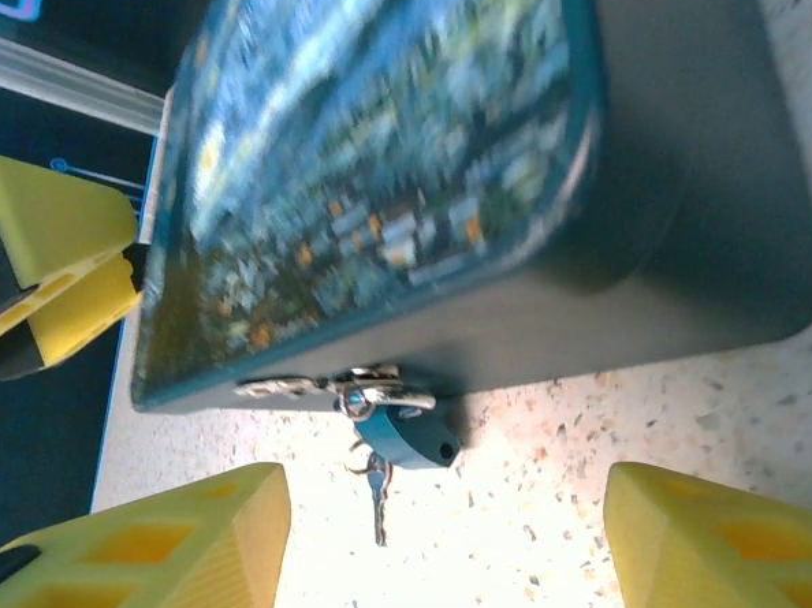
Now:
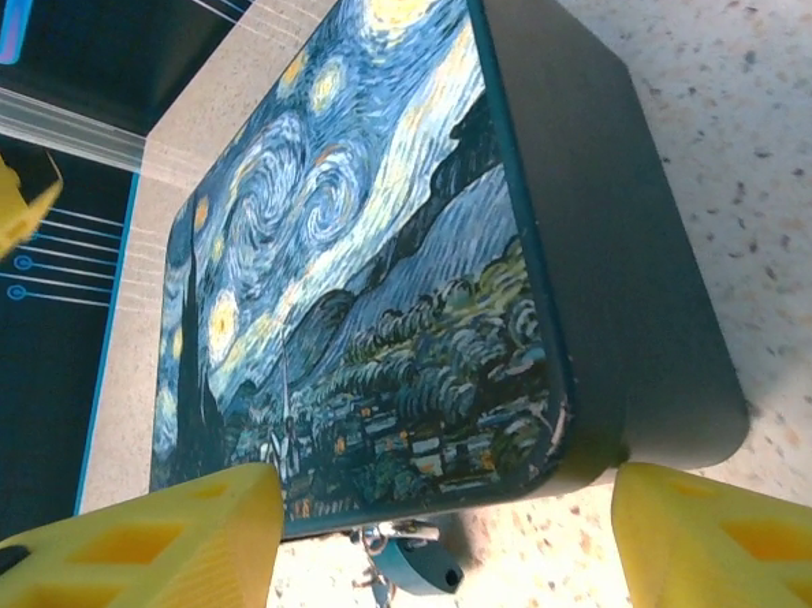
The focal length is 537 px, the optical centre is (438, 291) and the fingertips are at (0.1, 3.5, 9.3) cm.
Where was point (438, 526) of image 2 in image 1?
[433, 395]
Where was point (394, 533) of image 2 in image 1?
[382, 398]
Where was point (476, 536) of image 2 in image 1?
[478, 411]
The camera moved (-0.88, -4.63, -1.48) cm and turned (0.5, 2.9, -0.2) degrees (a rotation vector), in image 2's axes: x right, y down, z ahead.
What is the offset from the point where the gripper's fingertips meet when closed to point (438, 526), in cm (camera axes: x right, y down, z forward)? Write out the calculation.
In image 1: (433, 395)
Lens distortion: small
Corrected for the turn = (433, 395) rotated by (-0.5, -2.9, 0.2) degrees = (405, 400)
Shift in y = 400 − 526 = -126 px
Pixels from centre = 400 − 291 = 109 px
Depth = (focal length × move down − pixels from centre × move ahead) ÷ shift = (537 × (-4.63) − 109 × (-1.48)) ÷ (-126) = (-2486.31 − (-161.32)) ÷ (-126) = -2324.99 ÷ (-126) = 18.5 cm
Right of the camera = (x − centre x) × depth ÷ focal length = (438 − 438) × 18.5 ÷ 537 = 0.0 cm
Down from the camera = (y − centre y) × depth ÷ focal length = (526 − 291) × 18.5 ÷ 537 = 8.1 cm
From the fingertips = (right, down, depth) − fingertips = (0.0, 8.1, 18.5) − (0.1, 3.5, 9.3) = (-0.1, 4.6, 9.2) cm
Between the fingers? no
